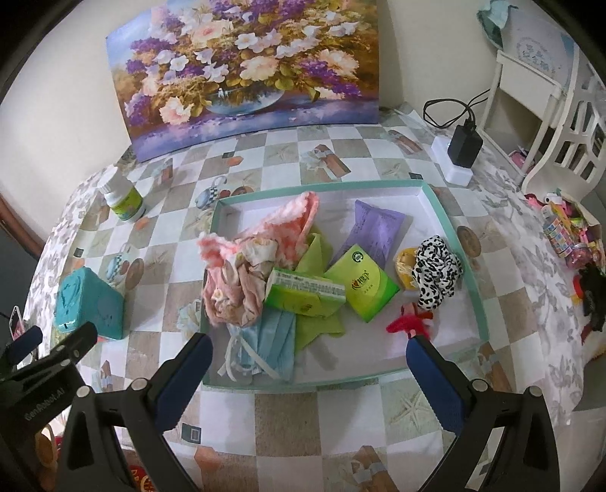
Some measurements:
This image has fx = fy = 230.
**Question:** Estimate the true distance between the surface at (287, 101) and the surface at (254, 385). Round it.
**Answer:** About 19 inches, straight-line.

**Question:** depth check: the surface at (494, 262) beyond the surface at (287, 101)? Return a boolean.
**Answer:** false

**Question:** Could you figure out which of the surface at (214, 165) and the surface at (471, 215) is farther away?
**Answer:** The surface at (214, 165), by depth.

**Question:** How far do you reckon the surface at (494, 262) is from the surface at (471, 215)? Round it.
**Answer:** roughly 3 inches

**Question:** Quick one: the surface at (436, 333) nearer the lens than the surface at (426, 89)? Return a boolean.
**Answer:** true

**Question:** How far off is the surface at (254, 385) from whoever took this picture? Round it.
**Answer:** The camera is 8 inches from the surface at (254, 385).

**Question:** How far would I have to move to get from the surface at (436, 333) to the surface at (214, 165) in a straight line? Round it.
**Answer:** 17 inches

